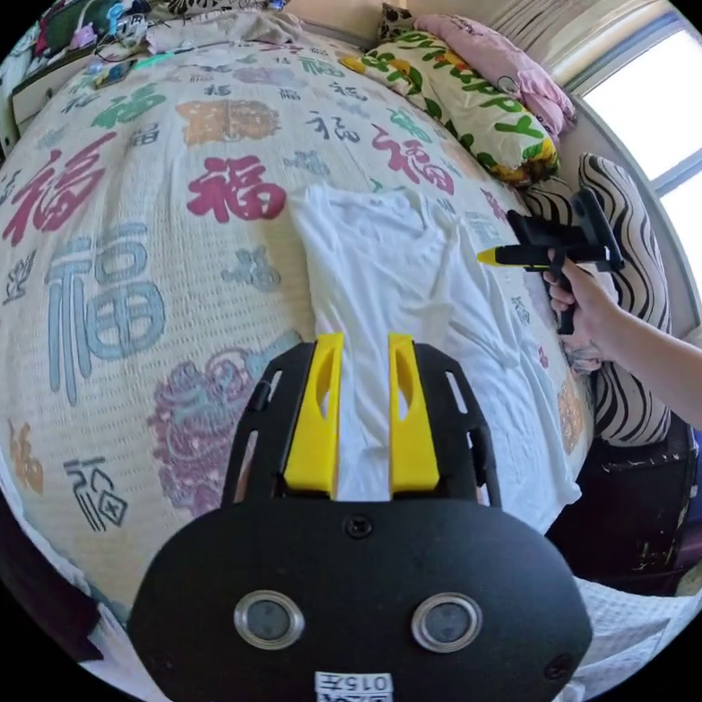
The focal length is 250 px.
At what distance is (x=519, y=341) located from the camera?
0.381 m

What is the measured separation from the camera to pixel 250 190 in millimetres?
246

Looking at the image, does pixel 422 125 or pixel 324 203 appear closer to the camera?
pixel 324 203

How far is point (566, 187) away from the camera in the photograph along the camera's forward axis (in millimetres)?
599

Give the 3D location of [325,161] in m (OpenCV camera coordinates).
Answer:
(-0.041, -0.276, 0.305)

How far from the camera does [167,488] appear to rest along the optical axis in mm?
152

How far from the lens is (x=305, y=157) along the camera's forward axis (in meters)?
0.292

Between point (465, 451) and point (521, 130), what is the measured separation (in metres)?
0.978

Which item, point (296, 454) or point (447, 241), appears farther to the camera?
point (447, 241)

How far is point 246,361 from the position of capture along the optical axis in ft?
0.671

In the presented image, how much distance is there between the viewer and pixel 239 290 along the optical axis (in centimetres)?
21.6

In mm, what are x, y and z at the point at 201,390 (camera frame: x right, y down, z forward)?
(-121, 33, 184)

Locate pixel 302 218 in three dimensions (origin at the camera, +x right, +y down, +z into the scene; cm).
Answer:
(-5.7, -15.0, 26.0)

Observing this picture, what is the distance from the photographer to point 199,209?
0.213 metres

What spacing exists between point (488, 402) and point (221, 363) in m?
0.318

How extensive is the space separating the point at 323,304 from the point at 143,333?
16.9 cm

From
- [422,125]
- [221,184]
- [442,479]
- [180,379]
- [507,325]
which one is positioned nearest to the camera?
[442,479]

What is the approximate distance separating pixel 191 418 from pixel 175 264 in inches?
5.43

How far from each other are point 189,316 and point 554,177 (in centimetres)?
121.7

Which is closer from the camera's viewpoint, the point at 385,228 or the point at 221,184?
the point at 221,184

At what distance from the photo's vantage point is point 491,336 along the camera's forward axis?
344 millimetres

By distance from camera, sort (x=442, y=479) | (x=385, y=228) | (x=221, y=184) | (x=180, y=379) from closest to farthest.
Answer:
1. (x=442, y=479)
2. (x=180, y=379)
3. (x=221, y=184)
4. (x=385, y=228)

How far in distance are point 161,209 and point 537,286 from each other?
0.716m
